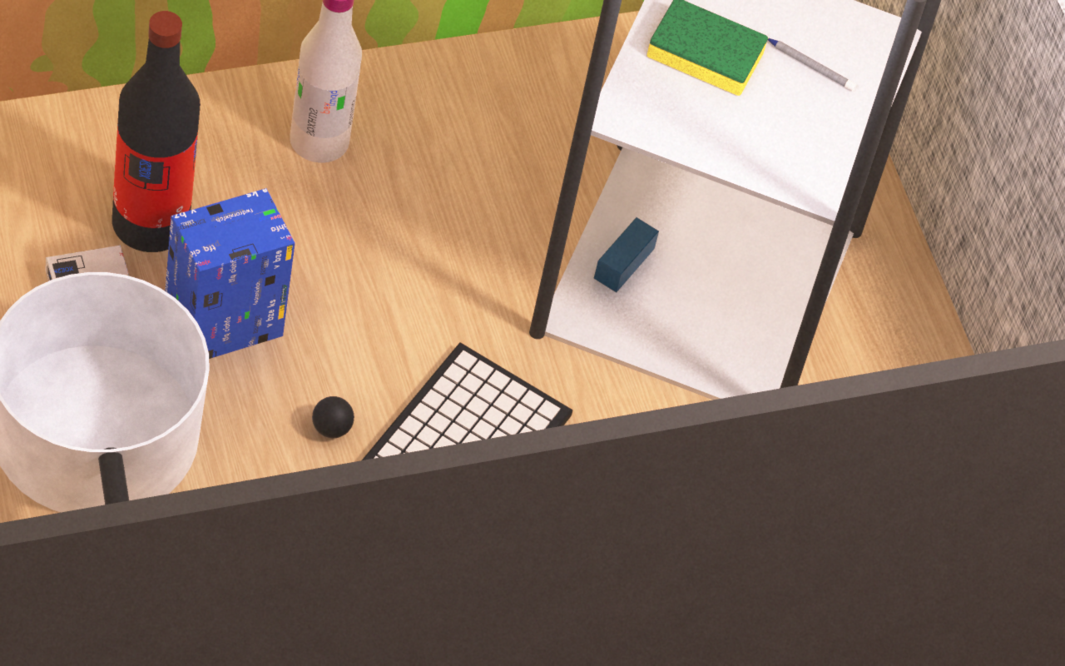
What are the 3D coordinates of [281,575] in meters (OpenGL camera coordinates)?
(-0.198, -0.192, -2.874)

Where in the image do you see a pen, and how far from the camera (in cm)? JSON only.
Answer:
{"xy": [813, 64], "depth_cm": 335.4}

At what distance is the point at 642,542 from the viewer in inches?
118.02

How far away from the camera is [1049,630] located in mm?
3358

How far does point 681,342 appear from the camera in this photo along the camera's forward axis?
3.553 meters

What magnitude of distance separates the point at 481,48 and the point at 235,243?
1.583 feet

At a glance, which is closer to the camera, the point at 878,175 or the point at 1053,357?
the point at 1053,357

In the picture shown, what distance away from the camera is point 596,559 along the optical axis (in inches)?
118.05

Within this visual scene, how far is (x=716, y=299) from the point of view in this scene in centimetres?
358.9

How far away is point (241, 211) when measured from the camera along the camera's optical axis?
11.133 ft

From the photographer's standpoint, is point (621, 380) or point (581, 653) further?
point (621, 380)

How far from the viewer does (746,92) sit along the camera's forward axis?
10.935ft

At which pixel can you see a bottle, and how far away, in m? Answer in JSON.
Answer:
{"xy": [156, 141], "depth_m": 3.400}

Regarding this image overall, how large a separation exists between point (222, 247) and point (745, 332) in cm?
54.2

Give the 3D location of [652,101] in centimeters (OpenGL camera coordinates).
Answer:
(10.9, 21.0, -331.2)

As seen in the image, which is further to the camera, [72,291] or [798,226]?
[798,226]

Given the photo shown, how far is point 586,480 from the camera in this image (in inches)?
113.70

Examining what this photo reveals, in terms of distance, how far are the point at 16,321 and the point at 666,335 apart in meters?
0.637

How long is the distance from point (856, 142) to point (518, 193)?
1.478 ft
